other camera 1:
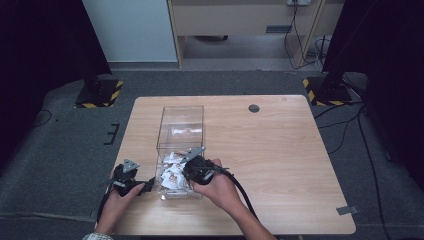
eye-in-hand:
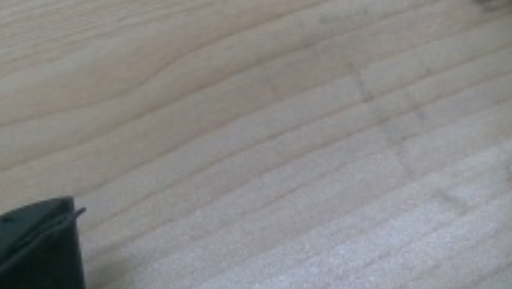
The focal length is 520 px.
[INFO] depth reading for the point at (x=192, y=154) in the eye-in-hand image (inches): 4.8
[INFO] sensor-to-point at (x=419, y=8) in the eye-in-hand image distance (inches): 5.6
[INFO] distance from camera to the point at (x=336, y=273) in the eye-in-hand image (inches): 4.2
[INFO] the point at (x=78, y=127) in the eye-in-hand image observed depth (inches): 5.0
